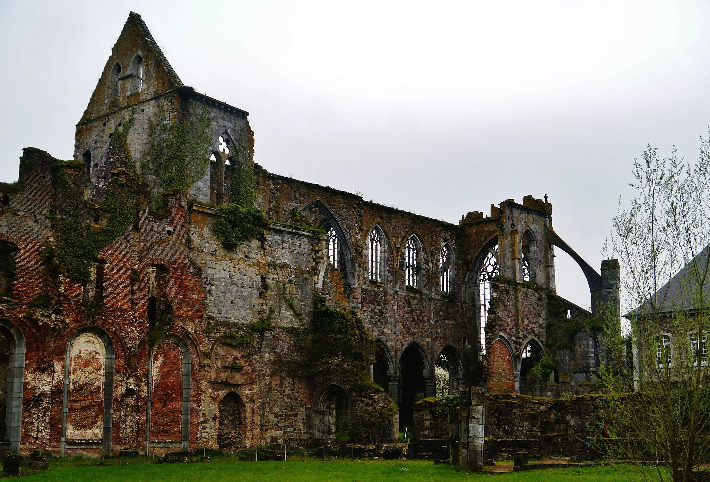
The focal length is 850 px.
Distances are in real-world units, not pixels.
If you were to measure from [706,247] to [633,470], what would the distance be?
168 inches

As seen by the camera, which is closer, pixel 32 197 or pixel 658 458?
pixel 658 458

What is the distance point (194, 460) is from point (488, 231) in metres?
24.7

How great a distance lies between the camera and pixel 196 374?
27906mm

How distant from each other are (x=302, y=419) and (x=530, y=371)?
15.2m

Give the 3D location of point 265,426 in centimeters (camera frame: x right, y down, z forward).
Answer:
(-312, 647, 2973)

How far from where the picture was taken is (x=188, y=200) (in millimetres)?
29203

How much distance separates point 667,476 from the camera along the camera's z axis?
1510 centimetres

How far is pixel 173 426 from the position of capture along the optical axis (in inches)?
1062

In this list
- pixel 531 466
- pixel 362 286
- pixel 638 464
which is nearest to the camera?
pixel 638 464

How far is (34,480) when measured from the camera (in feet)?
63.1

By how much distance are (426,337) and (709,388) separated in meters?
28.4

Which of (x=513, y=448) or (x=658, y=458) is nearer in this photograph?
(x=658, y=458)

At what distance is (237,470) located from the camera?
22828 mm

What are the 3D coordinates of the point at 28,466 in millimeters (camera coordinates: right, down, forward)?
(-8250, 5696, 21578)

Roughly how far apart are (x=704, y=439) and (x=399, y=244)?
2889 centimetres

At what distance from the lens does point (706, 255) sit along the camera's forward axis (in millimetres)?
15773

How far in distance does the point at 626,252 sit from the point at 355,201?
2555 cm

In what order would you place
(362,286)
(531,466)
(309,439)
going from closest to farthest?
(531,466) < (309,439) < (362,286)

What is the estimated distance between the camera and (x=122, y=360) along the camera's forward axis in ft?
84.7

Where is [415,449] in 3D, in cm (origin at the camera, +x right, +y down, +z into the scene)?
(192, 661, 2703)

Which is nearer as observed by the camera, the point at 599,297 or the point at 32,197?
the point at 32,197

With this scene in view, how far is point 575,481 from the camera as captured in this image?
19.0m
